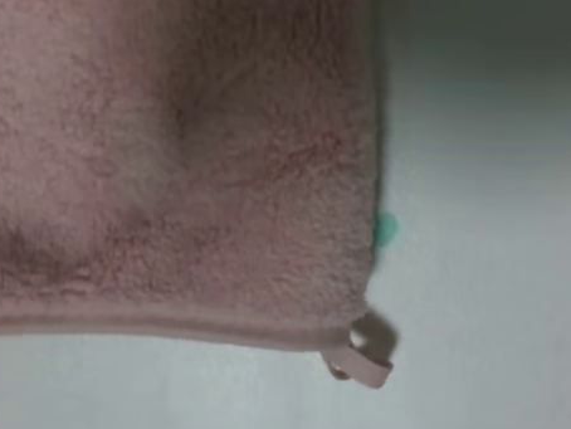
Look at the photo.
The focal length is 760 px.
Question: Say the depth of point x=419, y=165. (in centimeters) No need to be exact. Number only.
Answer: 18

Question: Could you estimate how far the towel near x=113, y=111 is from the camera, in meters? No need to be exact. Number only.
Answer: 0.19

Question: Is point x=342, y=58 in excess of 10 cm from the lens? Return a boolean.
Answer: True

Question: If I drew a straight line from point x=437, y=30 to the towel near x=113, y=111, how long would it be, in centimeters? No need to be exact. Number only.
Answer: 8

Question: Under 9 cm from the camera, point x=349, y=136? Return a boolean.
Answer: False

